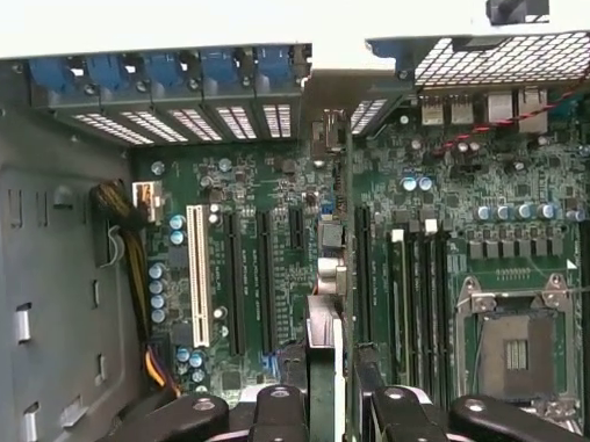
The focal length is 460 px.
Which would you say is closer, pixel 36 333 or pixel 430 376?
pixel 36 333

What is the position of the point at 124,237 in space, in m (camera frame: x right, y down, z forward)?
(-0.097, 0.009, 0.261)

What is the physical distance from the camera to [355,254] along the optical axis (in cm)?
28.4

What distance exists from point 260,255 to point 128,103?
0.421ft

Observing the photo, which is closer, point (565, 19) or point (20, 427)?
point (565, 19)

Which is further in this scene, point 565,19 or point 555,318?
point 555,318

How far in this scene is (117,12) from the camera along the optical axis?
13.5 cm

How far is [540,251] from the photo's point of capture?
0.280m

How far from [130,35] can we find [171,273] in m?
0.176

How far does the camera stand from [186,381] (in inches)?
11.26

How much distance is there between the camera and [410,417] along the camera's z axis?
9.6 cm

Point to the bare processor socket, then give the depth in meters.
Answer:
[516, 350], 0.287 meters

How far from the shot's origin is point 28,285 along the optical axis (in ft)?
0.569

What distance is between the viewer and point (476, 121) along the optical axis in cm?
27.4

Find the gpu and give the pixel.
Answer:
(328, 404)

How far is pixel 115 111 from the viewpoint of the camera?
0.191 meters

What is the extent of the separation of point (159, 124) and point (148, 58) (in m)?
0.063

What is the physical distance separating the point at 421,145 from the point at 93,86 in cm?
18.2

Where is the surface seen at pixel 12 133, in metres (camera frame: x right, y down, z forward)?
(-0.104, -0.032, 0.168)
